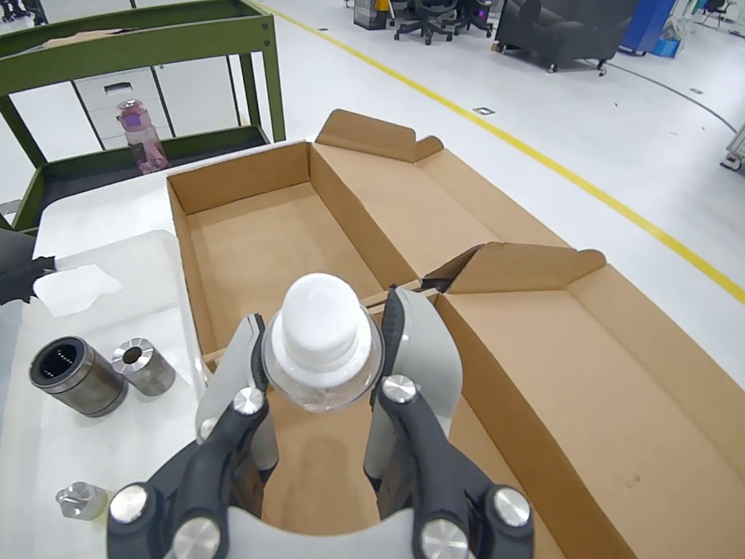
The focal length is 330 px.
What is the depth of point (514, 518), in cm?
6.6
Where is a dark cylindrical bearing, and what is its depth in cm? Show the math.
Position in the image: (59, 364)
Opposite edges: (64, 403), (95, 350)
Apparent span = √((95 - 64)² + (403 - 350)²) = 61 px
Physical span ≈ 5.3 cm
Depth = focal length × physical span / apparent span = 330 × 5.3 / 61 = 28.7 cm
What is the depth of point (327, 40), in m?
3.301
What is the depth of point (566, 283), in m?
0.392
